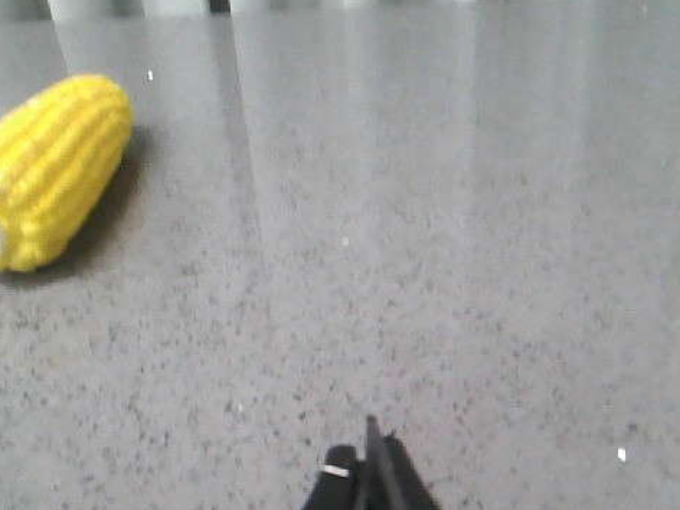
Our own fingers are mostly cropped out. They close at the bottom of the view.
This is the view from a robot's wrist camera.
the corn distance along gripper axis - 0.16m
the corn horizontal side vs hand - left
